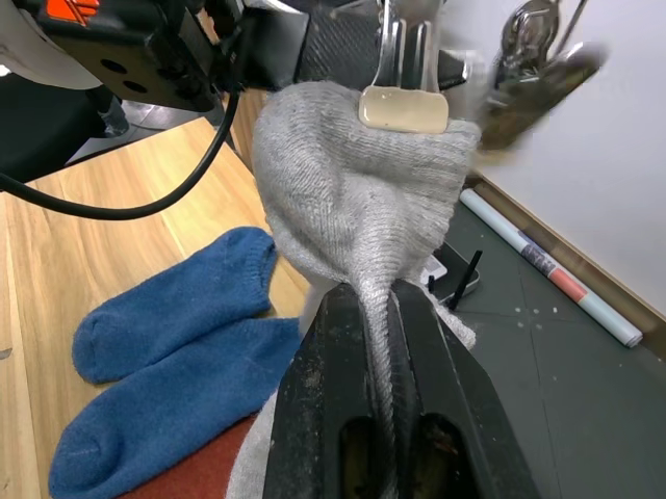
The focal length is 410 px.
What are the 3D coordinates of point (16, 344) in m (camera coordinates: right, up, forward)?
(-0.256, -0.078, 0.324)

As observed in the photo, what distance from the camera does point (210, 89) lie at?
0.125 metres

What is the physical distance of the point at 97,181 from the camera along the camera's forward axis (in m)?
0.447

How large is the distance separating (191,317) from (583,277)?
1.116 metres

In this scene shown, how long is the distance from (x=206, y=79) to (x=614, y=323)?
3.872 ft

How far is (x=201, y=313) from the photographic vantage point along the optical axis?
0.311m

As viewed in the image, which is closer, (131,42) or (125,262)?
(131,42)

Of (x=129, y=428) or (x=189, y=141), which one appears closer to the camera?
(x=129, y=428)

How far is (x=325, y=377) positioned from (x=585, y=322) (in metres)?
1.204

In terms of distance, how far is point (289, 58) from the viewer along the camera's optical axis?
0.438 ft

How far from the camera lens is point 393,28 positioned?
0.374 feet

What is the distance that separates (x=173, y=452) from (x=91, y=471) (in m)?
0.047

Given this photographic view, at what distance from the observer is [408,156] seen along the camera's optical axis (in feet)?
0.347

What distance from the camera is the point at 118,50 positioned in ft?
0.338

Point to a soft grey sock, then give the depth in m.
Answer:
[354,199], 0.103 m

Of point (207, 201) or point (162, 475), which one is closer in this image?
point (162, 475)

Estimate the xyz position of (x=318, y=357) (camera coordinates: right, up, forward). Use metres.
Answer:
(-0.002, -0.018, 0.069)

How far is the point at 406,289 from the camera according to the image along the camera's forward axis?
0.088 meters
